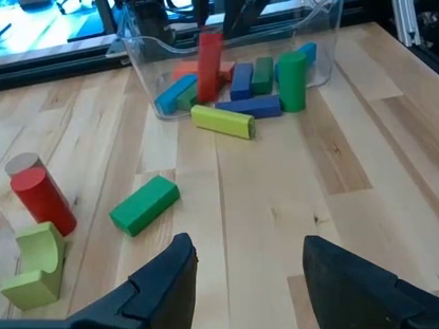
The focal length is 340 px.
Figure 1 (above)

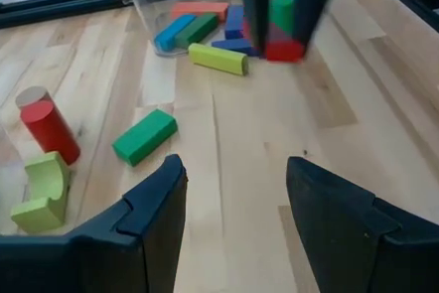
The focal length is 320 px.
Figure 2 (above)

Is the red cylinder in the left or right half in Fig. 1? left
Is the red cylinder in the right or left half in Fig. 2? left
